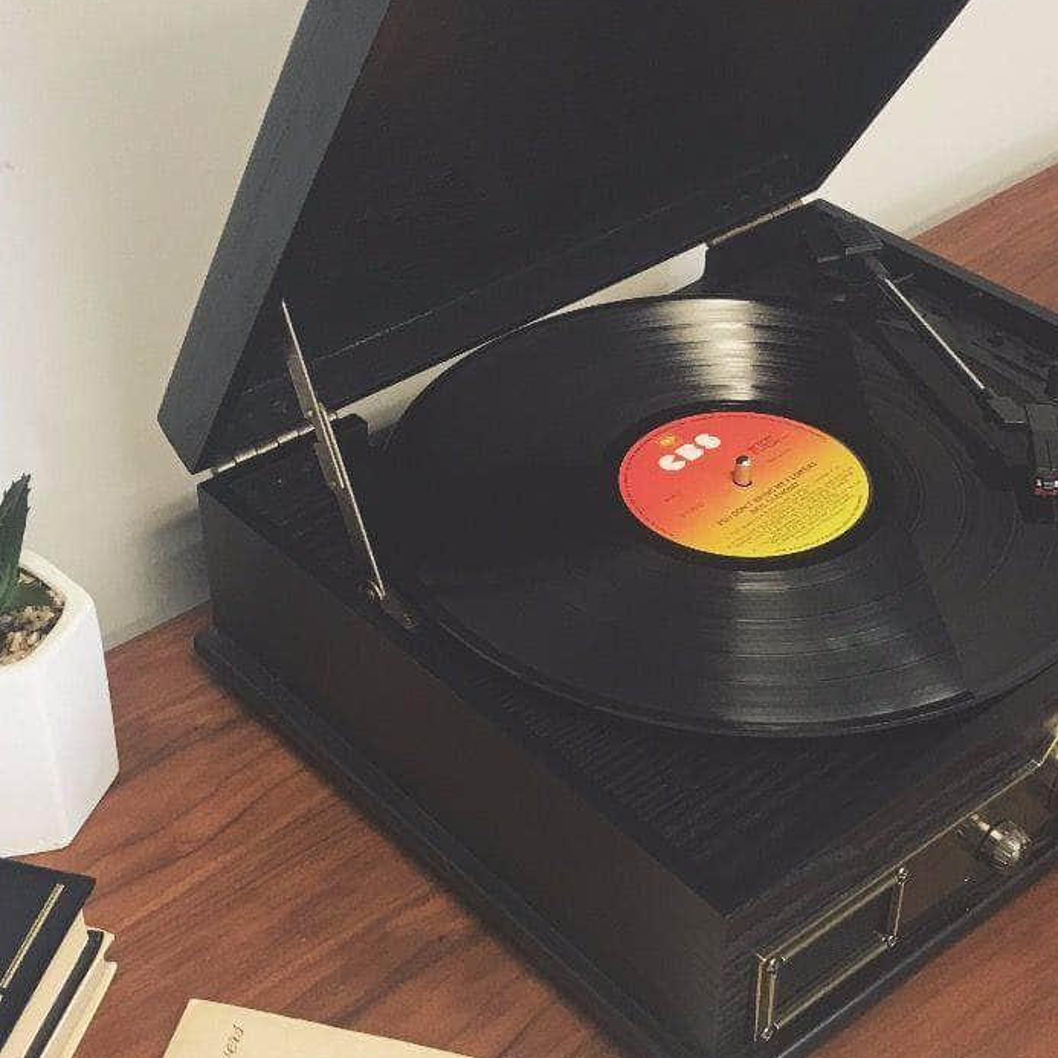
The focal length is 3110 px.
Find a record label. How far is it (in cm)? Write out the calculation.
Position in the image: (744, 484)
Endpoints: (617, 475), (867, 493)
Span in pixels = sqrt((867 - 617)^2 + (493 - 475)^2) = 251 px
Real span ≈ 10.0 cm
Depth = focal length * real span / span in pixels = 3110 * 10.0 / 251 = 123.9 cm
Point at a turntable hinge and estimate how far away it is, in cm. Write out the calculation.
Position in the image: (336, 469)
Endpoints: (278, 304), (406, 626)
Span in pixels = sqrt((406 - 278)^2 + (626 - 304)^2) = 347 px
Real span ≈ 13.1 cm
Depth = focal length * real span / span in pixels = 3110 * 13.1 / 347 = 117.4 cm
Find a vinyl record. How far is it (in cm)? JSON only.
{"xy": [725, 545], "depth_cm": 120.4}
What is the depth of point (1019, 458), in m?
1.246
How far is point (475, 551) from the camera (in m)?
1.193
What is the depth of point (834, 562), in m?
1.188
